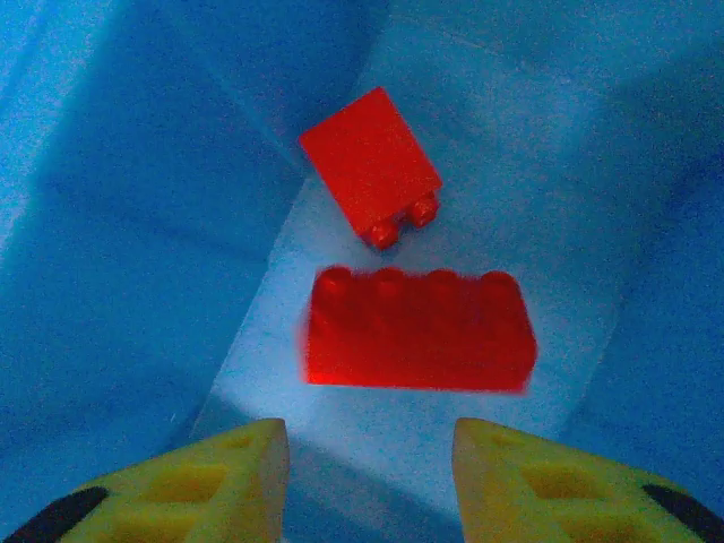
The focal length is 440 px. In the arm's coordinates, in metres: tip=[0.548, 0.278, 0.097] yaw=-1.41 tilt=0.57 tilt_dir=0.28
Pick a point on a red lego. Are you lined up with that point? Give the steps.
Red lego: at (370, 161)
Going straight down, the gripper lands at: (385, 389)
Gap right in the image ~ -0.002 m
Gap up in the image ~ 0.075 m
Image right, in the arm's axes = (cos(yaw), sin(yaw)) = (cos(-1.41), sin(-1.41)) = (0.160, -0.987)
Image up, in the arm's axes = (-sin(yaw), cos(yaw)) = (0.987, 0.160)
Move = gap right * image right + gap up * image up = -0.002 * (0.160, -0.987) + 0.075 * (0.987, 0.160) = (0.074, 0.014) m
Target = tip + move = (0.548, 0.278) + (0.074, 0.014) = (0.622, 0.292) m
Distance to move = sqrt(0.074**2 + 0.014**2) = 0.075 m
Lined up (within 0.02 m)? 0.075 >= 0.02, so no
